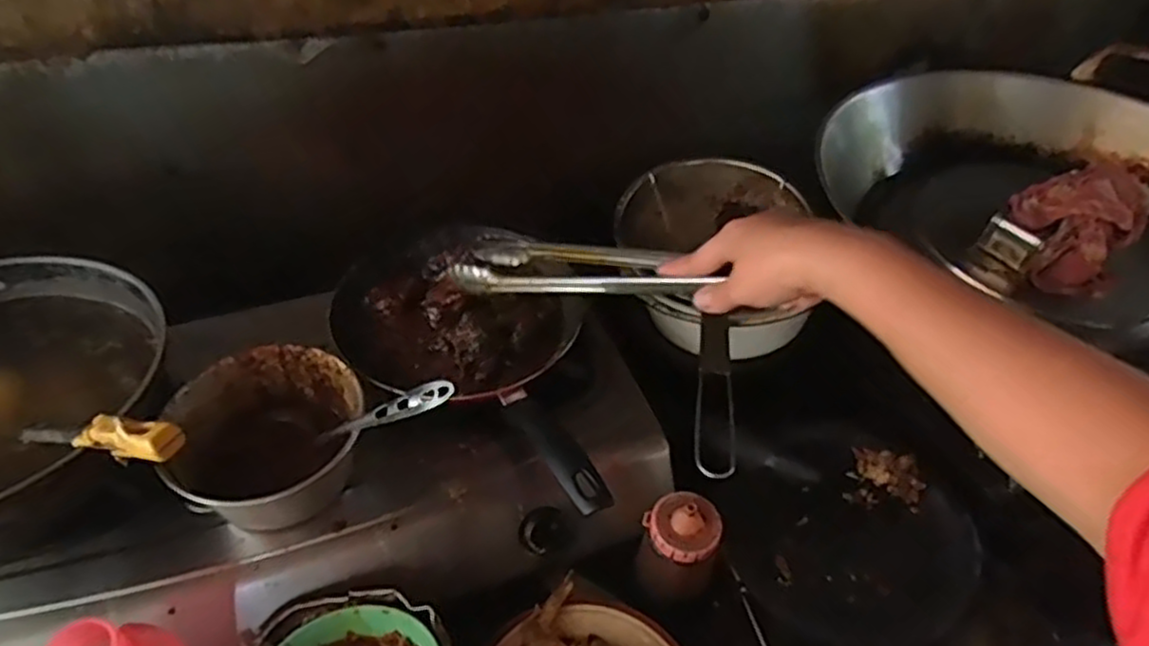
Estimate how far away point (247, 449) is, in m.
0.618
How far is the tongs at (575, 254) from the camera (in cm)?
65.2
